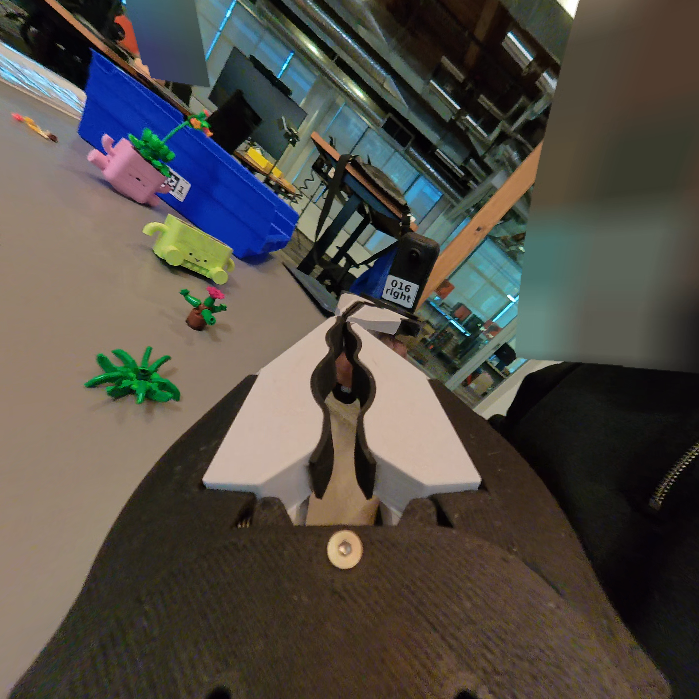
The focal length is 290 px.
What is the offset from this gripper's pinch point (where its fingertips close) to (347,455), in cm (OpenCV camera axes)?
(-0.2, 11.3, 12.1)

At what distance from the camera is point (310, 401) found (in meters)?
0.086

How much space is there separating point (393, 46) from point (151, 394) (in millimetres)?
5299

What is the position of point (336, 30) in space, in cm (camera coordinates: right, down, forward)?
(-18.1, -460.2, 423.4)

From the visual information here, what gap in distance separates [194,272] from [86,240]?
0.098 meters

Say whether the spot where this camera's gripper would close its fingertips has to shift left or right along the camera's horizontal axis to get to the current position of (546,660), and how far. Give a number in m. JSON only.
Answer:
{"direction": "right", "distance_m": 0.026}

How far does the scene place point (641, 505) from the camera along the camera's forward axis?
7.27 inches

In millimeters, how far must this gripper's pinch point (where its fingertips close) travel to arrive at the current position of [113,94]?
499

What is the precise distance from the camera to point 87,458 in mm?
127

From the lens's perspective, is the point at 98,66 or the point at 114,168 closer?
the point at 114,168

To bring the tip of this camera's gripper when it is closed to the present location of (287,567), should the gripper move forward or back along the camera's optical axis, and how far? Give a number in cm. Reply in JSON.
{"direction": "back", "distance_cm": 10.5}

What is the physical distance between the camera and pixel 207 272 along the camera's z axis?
0.324 meters

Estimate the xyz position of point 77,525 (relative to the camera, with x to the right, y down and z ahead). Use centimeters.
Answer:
(-10.1, 6.6, 10.9)

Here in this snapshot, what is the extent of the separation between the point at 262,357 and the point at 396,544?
258mm

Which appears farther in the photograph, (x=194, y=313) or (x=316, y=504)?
(x=194, y=313)

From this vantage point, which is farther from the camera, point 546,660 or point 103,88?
point 103,88

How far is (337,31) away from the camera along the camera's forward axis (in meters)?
4.222

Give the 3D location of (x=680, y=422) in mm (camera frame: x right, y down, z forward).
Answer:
(235, 52, 208)

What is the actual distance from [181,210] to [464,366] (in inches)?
157.33

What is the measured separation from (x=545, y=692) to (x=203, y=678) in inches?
1.71

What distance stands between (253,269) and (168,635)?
0.493 meters

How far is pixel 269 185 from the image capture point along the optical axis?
407.7 cm

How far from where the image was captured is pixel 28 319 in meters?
0.157

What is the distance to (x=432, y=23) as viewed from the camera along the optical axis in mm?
3469

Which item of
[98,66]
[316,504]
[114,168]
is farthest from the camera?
[98,66]

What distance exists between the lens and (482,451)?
7.1 cm

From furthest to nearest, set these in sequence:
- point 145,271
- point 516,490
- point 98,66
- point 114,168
point 98,66, point 114,168, point 145,271, point 516,490
